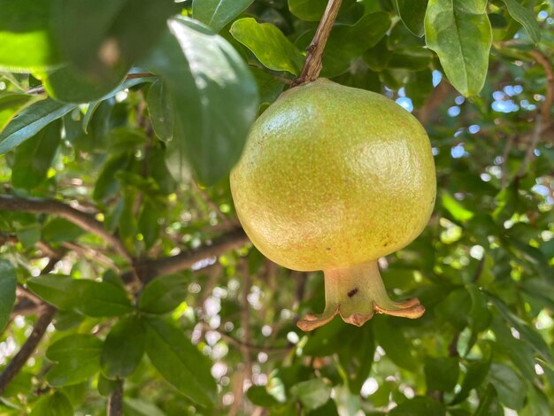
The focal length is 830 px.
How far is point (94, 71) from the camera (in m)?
0.214
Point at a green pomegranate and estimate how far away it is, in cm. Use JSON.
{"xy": [337, 192], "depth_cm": 30.3}
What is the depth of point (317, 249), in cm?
31.2
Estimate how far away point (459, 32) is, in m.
0.326
